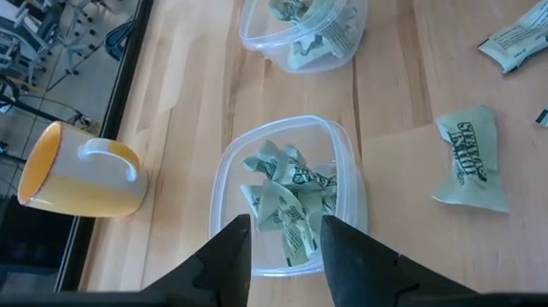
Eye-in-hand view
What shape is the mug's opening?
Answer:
The mug's opening is round.
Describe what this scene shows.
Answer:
A black two-fingered gripper is over a light wooden table with two clear plastic containers holding pale green packets. More packets lie loose on the right side of the table, and a yellow and white mug is on the left. Part of a floor with cables and furniture shows beyond the table edge.
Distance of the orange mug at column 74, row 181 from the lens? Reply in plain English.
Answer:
Measured from the camera, the orange mug at column 74, row 181 is 28.1 centimetres away.
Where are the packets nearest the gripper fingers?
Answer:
They are in a clear plastic container.
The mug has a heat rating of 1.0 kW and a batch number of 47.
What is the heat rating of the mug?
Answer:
1.0 kW
